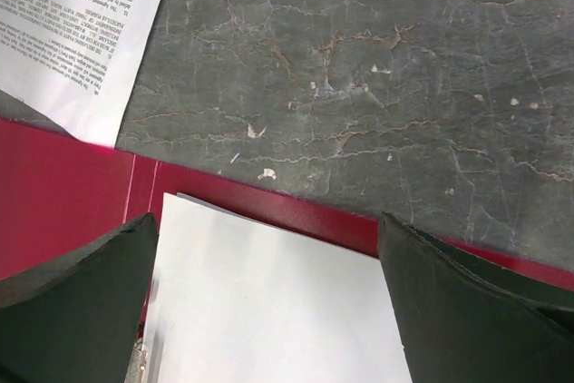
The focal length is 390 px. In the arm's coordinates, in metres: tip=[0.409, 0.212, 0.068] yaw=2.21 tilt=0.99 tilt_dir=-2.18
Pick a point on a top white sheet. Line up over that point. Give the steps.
Top white sheet: at (269, 319)
Going straight down, the gripper lands at: (314, 213)
Error right in the image: about -0.024 m
Error up in the image: about -0.058 m
Image right, in the arm's axes = (cos(yaw), sin(yaw)) = (cos(2.21), sin(2.21)) = (-0.597, 0.803)
Image up, in the arm's axes = (-sin(yaw), cos(yaw)) = (-0.803, -0.597)
Move = error right * image right + error up * image up = -0.024 * (-0.597, 0.803) + (-0.058) * (-0.803, -0.597) = (0.061, 0.015) m
Target = tip + move = (0.409, 0.212) + (0.061, 0.015) = (0.470, 0.227) m
Distance to move = sqrt(0.061^2 + 0.015^2) = 0.063 m
Lined up already (within 0.02 m)? 0.063 >= 0.02, so no
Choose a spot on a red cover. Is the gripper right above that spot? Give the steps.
Red cover: at (37, 191)
Going straight down, the gripper lands at: (314, 213)
Error right in the image: about -0.222 m
Error up in the image: about 0.010 m
Image right, in the arm's axes = (cos(yaw), sin(yaw)) = (cos(2.21), sin(2.21)) = (-0.597, 0.803)
Image up, in the arm's axes = (-sin(yaw), cos(yaw)) = (-0.803, -0.597)
Move = error right * image right + error up * image up = -0.222 * (-0.597, 0.803) + 0.010 * (-0.803, -0.597) = (0.125, -0.184) m
Target = tip + move = (0.409, 0.212) + (0.125, -0.184) = (0.534, 0.028) m
Distance to move = sqrt(0.125^2 + (-0.184)^2) = 0.222 m
Lined up (within 0.02 m)? 0.222 >= 0.02, so no
